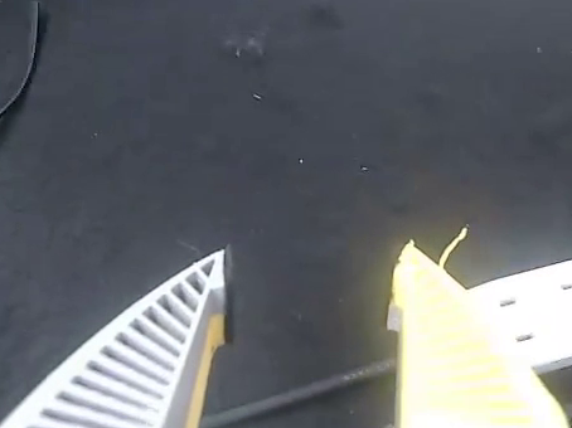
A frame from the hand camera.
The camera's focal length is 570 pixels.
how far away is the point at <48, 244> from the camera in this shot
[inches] The depth is 8.8 inches.
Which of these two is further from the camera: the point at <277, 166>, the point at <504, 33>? The point at <504, 33>, I'd say.
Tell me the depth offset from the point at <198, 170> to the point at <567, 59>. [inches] Around 1.5 inches, I think.
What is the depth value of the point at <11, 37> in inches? 11.9 inches from the camera.
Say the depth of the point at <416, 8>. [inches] It's about 12.3 inches away.
